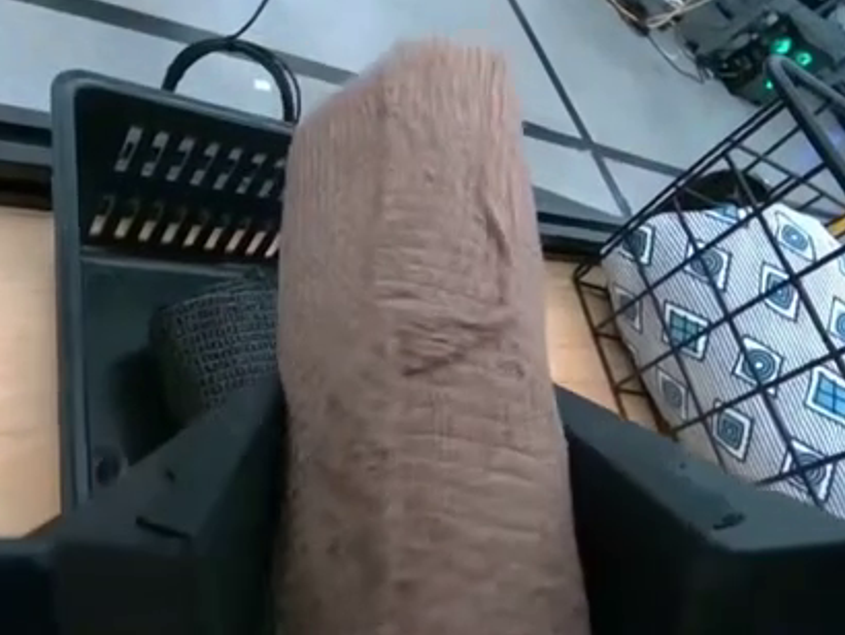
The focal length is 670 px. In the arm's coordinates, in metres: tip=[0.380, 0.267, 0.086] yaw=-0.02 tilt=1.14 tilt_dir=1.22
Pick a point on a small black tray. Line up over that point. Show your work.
Small black tray: pixel (112, 372)
Going straight down, the gripper lands at: (393, 393)
Gap right in the image ~ -0.027 m
Gap up in the image ~ 0.034 m
Image right, in the arm's axes = (cos(yaw), sin(yaw)) = (cos(-0.02), sin(-0.02)) = (1.000, -0.020)
Image up, in the arm's axes = (-sin(yaw), cos(yaw)) = (0.020, 1.000)
Move = gap right * image right + gap up * image up = -0.027 * (1.000, -0.020) + 0.034 * (0.020, 1.000) = (-0.026, 0.035) m
New position = tip + move = (0.380, 0.267) + (-0.026, 0.035) = (0.354, 0.302) m
Length of the move = sqrt((-0.026)**2 + 0.035**2) = 0.044 m
Already lined up (within 0.02 m)? 0.044 >= 0.02, so no
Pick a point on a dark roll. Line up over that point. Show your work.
Dark roll: pixel (215, 343)
Going straight down, the gripper lands at: (393, 393)
Gap right in the image ~ -0.009 m
Gap up in the image ~ 0.038 m
Image right, in the arm's axes = (cos(yaw), sin(yaw)) = (cos(-0.02), sin(-0.02)) = (1.000, -0.020)
Image up, in the arm's axes = (-sin(yaw), cos(yaw)) = (0.020, 1.000)
Move = gap right * image right + gap up * image up = -0.009 * (1.000, -0.020) + 0.038 * (0.020, 1.000) = (-0.008, 0.038) m
New position = tip + move = (0.380, 0.267) + (-0.008, 0.038) = (0.372, 0.305) m
Length of the move = sqrt((-0.008)**2 + 0.038**2) = 0.039 m
Already lined up (within 0.02 m)? 0.039 >= 0.02, so no
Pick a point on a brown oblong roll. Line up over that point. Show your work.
Brown oblong roll: pixel (419, 310)
Going straight down, the gripper lands at: (393, 393)
Gap right in the image ~ -0.019 m, ignoring height (the point only appears right of the landing spot because of the viewpoint)
Gap up in the image ~ -0.006 m, ignoring height (the point only appears above the landing spot because of the viewpoint)
Image right, in the arm's axes = (cos(yaw), sin(yaw)) = (cos(-0.02), sin(-0.02)) = (1.000, -0.020)
Image up, in the arm's axes = (-sin(yaw), cos(yaw)) = (0.020, 1.000)
Move = gap right * image right + gap up * image up = -0.019 * (1.000, -0.020) + (-0.006) * (0.020, 1.000) = (-0.019, -0.006) m
New position = tip + move = (0.380, 0.267) + (-0.019, -0.006) = (0.361, 0.261) m
Length of the move = sqrt((-0.019)**2 + (-0.006)**2) = 0.01992 m
Already lined up (within 0.02 m)? 0.01992 < 0.02, so yes
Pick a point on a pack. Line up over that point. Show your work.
Pack: pixel (782, 361)
Going straight down, the gripper lands at: (393, 393)
Gap right in the image ~ 0.204 m
Gap up in the image ~ 0.083 m
Image right, in the arm's axes = (cos(yaw), sin(yaw)) = (cos(-0.02), sin(-0.02)) = (1.000, -0.020)
Image up, in the arm's axes = (-sin(yaw), cos(yaw)) = (0.020, 1.000)
Move = gap right * image right + gap up * image up = 0.204 * (1.000, -0.020) + 0.083 * (0.020, 1.000) = (0.206, 0.079) m
New position = tip + move = (0.380, 0.267) + (0.206, 0.079) = (0.586, 0.346) m
Length of the move = sqrt(0.206**2 + 0.079**2) = 0.221 m
Already lined up (within 0.02 m)? 0.221 >= 0.02, so no
